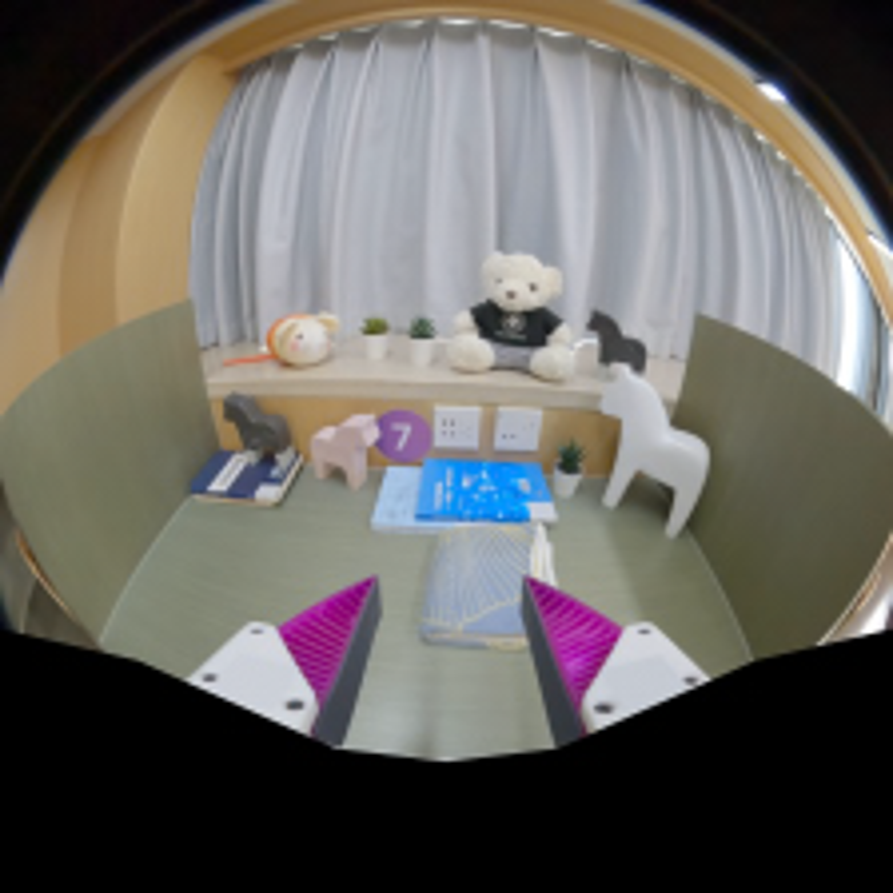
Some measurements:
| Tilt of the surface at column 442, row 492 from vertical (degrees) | 89 |
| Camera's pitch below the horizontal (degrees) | 30 |
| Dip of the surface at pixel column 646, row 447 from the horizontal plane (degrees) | 90 |
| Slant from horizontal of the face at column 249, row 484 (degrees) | 1 |
